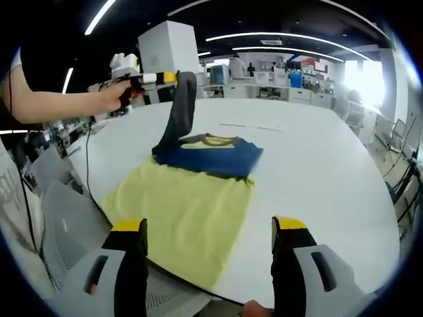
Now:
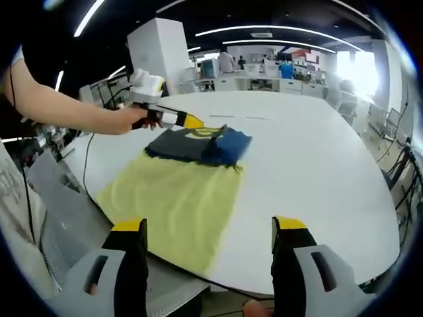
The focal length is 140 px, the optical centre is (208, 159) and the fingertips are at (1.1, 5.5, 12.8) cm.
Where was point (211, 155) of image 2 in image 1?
[221, 166]
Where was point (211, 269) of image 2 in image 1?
[218, 284]
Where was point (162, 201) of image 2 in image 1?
[170, 212]
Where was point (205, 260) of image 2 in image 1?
[213, 275]
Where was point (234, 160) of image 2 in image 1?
[245, 173]
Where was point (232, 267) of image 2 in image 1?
[239, 282]
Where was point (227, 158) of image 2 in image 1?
[238, 171]
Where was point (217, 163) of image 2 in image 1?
[227, 175]
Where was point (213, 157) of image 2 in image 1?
[223, 168]
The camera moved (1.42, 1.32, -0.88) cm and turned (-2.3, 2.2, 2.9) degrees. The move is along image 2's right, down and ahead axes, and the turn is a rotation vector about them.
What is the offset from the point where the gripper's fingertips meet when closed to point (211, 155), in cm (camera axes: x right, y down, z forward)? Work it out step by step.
Same point in image 1: (221, 166)
Lens distortion: small
Corrected for the turn = (221, 166) rotated by (2.3, -2.2, -2.9) degrees = (216, 160)
Disparity in x = 216 - 211 = 5 px, too small to triangulate
Depth ≈ 37.2 cm
Right of the camera ≈ 0.6 cm
Down from the camera ≈ -0.9 cm
From the fingertips = (right, down, depth) - fingertips = (0.6, -0.9, 37.2) - (1.1, 5.5, 12.8) = (-0.5, -6.4, 24.4) cm
Between the fingers? no
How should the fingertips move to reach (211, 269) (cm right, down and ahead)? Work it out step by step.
Same point in image 1: (218, 284)
Lens distortion: too large to triangulate
Depth ≈ 15.8 cm
Right of the camera ≈ 0.4 cm
Down from the camera ≈ 16.1 cm
From the fingertips = (right, down, depth) - fingertips = (0.4, 16.1, 15.8) - (1.1, 5.5, 12.8) = (-0.7, 10.6, 3.0) cm
Between the fingers? no
